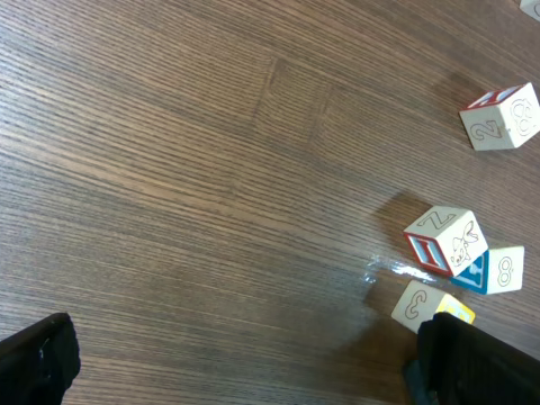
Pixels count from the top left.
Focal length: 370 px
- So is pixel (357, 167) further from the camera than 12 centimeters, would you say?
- yes
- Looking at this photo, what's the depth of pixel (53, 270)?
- 17.4 centimeters
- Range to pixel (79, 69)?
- 17.1 centimeters
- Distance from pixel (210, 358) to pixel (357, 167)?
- 14.2 centimeters
